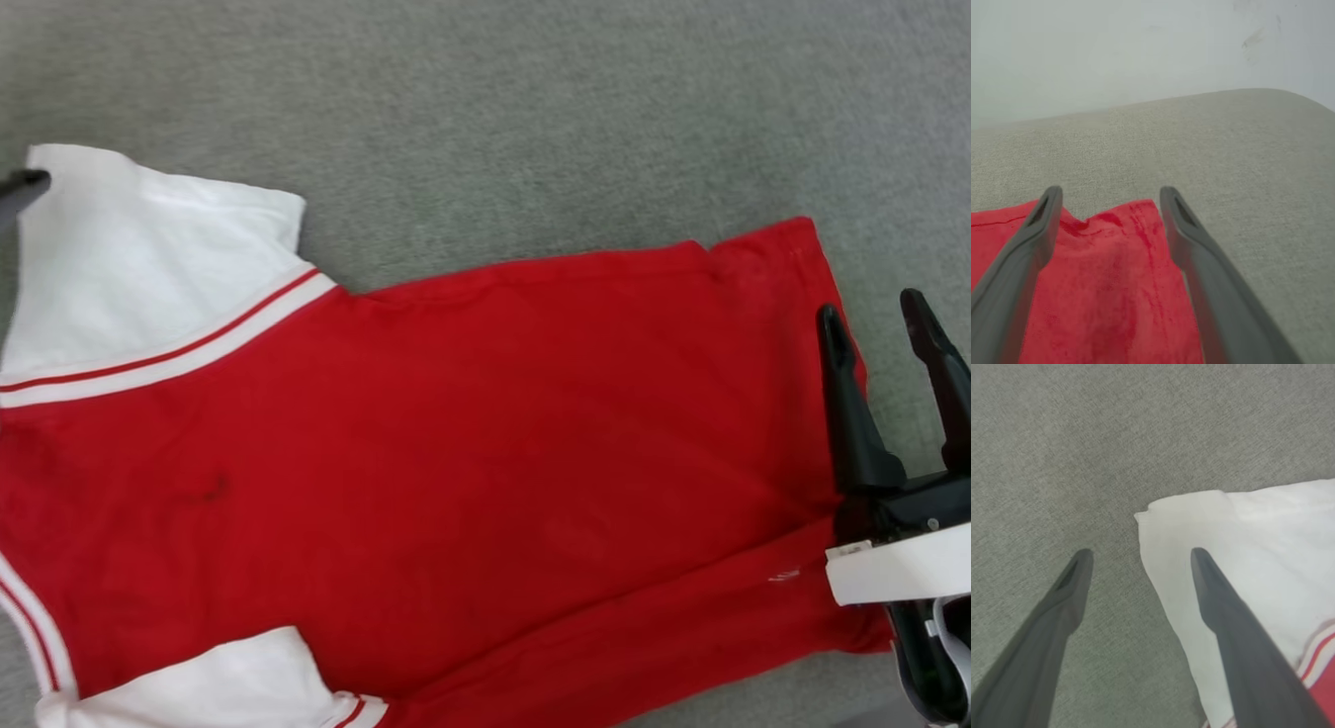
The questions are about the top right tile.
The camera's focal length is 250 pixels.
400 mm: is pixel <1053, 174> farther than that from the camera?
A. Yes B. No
B
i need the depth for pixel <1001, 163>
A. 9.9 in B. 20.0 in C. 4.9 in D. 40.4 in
A
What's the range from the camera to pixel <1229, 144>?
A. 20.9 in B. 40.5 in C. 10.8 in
C
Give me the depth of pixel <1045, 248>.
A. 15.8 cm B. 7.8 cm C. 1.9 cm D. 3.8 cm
B
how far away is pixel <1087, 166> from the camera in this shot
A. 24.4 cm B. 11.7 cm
A
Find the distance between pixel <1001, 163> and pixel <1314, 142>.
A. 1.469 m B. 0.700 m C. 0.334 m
C
